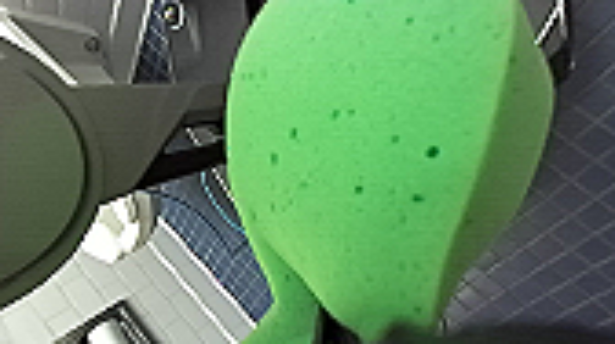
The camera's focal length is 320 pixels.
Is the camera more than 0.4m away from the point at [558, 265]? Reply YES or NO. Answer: YES
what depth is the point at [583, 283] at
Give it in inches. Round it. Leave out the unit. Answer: 26
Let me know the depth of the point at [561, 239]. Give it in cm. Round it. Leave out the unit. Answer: 65
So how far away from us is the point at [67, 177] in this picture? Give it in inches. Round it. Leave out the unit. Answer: 6
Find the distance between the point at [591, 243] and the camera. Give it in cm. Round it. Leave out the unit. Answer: 63
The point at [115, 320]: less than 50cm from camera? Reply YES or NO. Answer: NO
